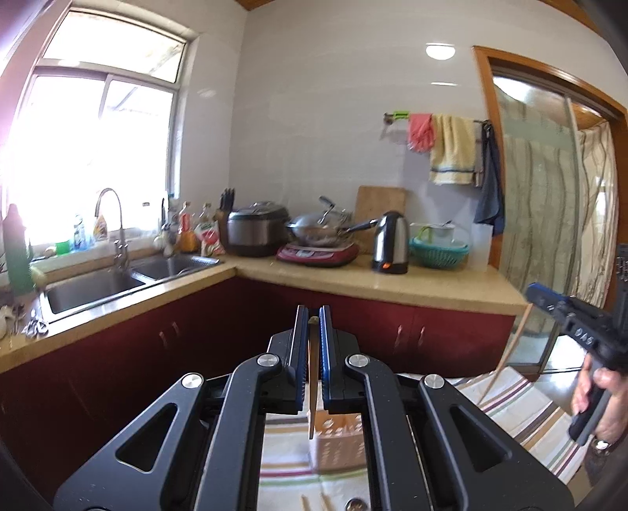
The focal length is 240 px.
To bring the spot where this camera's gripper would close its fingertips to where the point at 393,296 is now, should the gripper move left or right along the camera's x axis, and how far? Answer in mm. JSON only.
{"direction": "right", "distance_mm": 248}

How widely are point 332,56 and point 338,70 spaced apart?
0.455ft

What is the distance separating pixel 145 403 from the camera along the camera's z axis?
0.532 metres

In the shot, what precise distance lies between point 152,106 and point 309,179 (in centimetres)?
113.8

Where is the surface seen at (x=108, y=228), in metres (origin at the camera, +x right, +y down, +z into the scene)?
(-1.031, -0.124, 0.884)

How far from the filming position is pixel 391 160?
1.173m

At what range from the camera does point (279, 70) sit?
1.326 m

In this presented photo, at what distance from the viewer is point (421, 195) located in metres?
1.144

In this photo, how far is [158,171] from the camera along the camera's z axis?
1195 mm

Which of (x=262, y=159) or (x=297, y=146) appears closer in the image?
(x=297, y=146)

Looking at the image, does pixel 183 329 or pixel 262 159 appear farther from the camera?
pixel 262 159

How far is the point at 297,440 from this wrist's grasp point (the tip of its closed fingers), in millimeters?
421

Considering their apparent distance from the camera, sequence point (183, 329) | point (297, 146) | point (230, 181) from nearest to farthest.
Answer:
point (183, 329) → point (297, 146) → point (230, 181)

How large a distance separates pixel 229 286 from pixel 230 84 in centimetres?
154.2

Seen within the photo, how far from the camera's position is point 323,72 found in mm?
1211

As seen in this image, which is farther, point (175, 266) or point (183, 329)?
point (175, 266)

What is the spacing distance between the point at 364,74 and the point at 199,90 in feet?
3.521

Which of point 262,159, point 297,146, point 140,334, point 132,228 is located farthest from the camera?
point 262,159

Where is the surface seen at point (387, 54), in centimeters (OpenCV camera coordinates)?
(44.0, -118.1, 102.4)

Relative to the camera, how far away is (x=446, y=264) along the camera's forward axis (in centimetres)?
91.5

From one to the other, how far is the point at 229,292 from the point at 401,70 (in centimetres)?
147.4

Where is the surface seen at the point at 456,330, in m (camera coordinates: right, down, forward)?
(0.470, 0.253, 0.667)

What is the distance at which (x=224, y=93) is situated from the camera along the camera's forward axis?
141.7cm

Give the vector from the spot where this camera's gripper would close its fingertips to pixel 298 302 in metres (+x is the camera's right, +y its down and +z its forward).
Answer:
(-0.057, 0.145, 0.749)

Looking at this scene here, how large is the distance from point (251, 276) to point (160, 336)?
0.434 meters

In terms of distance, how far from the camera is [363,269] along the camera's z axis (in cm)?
95.2

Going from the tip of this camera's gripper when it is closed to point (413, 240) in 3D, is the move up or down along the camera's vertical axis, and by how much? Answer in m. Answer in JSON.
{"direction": "up", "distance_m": 0.091}
